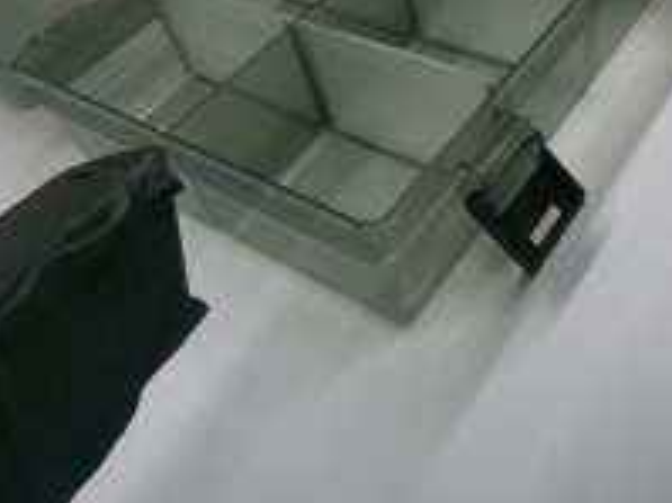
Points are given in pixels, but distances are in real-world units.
Prompt: How far is the spot at pixel <437, 21> from the spot at pixel <430, 231>? Roughly is fine.
Response: Close to 100 millimetres.

Prompt: please estimate depth for the spot at pixel <437, 21>
Roughly is fine.
Response: Maybe 233 millimetres.

Prompt: What's the distance to the spot at pixel <349, 430> from the camera position? Roughly is fine.
Response: About 170 millimetres from the camera.

Prompt: Say the depth of the spot at pixel <592, 420>. Roughly is fine.
Response: Maybe 155 millimetres.

Prompt: Can you estimate how far the spot at pixel <592, 420> is from the spot at pixel <28, 265>? Roughly is fine.
Response: About 122 millimetres.

Prompt: What distance separates the spot at pixel <653, 437> from the spot at pixel <349, 430>? Roughly is fine.
Response: Straight line: 67 millimetres.

Prompt: How far back from the lens is the spot at pixel <430, 231>? Roughly is fine.
Response: Approximately 164 millimetres.

